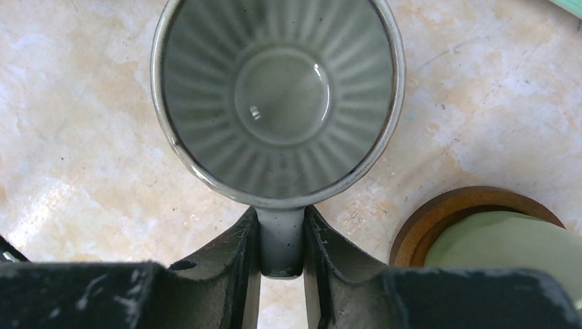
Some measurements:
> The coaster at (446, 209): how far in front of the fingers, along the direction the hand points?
I'd say 1.4 cm.
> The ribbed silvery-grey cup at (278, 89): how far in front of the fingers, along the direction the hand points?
I'd say 3.8 cm.
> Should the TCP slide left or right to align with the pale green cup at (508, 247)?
Right, I think.
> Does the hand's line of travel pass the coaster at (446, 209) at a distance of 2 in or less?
no
